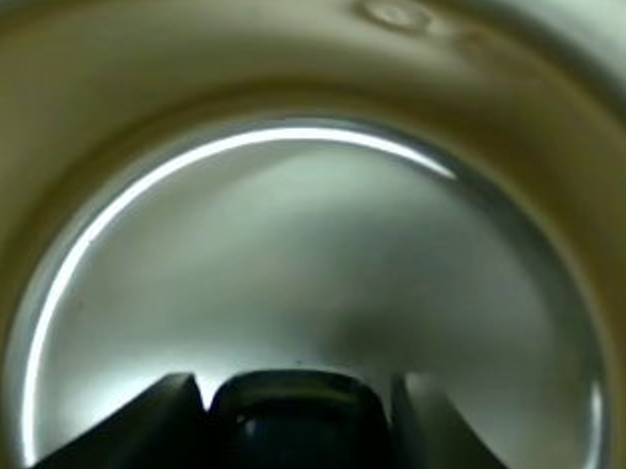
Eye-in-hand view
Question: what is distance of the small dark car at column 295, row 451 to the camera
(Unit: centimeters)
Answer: 10.6 centimeters.

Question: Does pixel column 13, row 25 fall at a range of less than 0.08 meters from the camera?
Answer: Nope.

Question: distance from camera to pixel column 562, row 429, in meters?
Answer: 0.152 meters.

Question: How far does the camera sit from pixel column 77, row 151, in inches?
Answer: 5.9 inches.

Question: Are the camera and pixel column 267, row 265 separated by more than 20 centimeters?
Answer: Nope.

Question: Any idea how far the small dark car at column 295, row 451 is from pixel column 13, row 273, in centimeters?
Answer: 8.0 centimeters.

